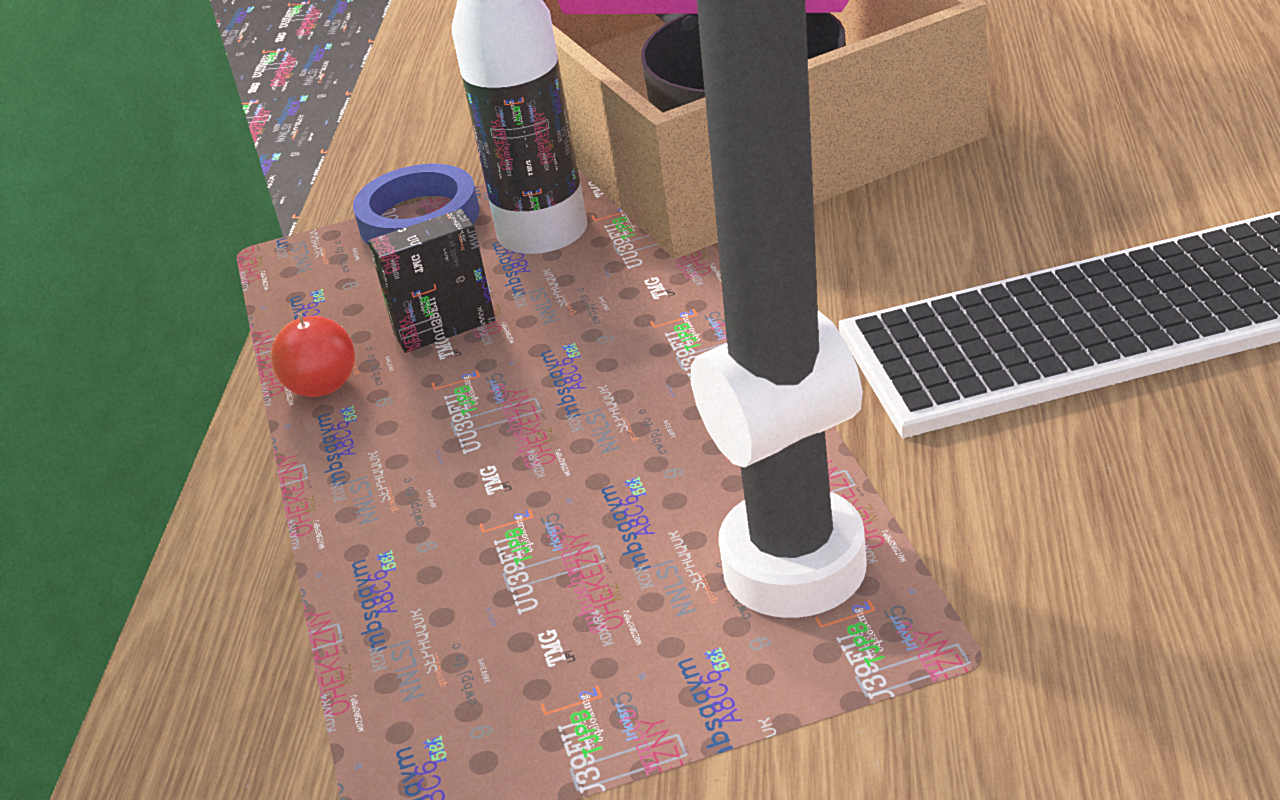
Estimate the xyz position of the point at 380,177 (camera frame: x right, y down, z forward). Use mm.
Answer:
(-224, -192, 1434)

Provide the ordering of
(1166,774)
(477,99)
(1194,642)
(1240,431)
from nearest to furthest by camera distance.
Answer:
(1166,774)
(1194,642)
(1240,431)
(477,99)

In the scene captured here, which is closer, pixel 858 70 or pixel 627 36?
pixel 858 70

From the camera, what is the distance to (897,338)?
1164mm

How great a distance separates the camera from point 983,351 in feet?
3.738

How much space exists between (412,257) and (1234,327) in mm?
579

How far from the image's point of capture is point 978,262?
1.254 meters

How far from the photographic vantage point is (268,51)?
3.198 meters

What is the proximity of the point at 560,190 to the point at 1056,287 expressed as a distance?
0.395 m

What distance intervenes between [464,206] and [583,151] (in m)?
0.116

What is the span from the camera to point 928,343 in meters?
1.158

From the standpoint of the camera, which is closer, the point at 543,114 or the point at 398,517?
the point at 398,517

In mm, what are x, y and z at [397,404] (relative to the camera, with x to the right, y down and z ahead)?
(-176, 3, 1210)

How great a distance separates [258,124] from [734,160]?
2296mm

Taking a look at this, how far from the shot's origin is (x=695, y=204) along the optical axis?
1.295m

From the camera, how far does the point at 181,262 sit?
200.0 cm

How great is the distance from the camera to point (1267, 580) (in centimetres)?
96.1
